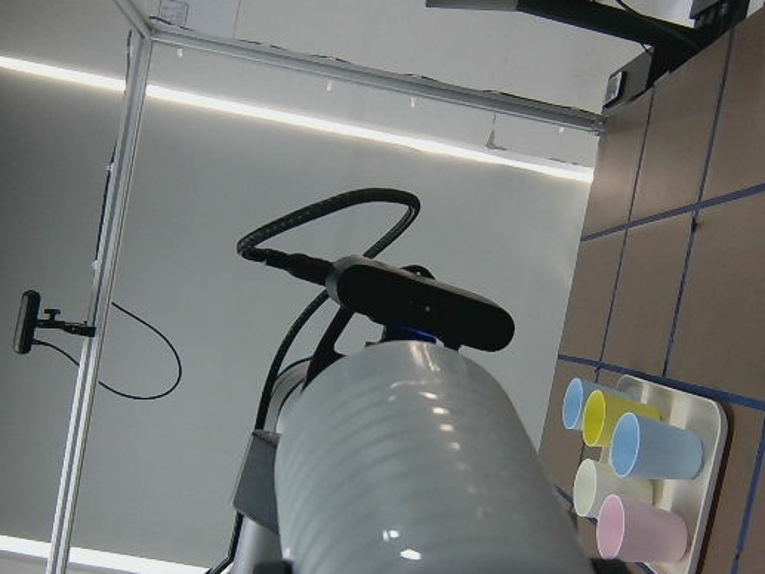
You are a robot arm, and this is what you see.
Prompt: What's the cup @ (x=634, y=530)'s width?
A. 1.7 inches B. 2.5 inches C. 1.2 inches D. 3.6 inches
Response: B. 2.5 inches

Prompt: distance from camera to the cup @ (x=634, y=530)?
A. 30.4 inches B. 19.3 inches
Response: A. 30.4 inches

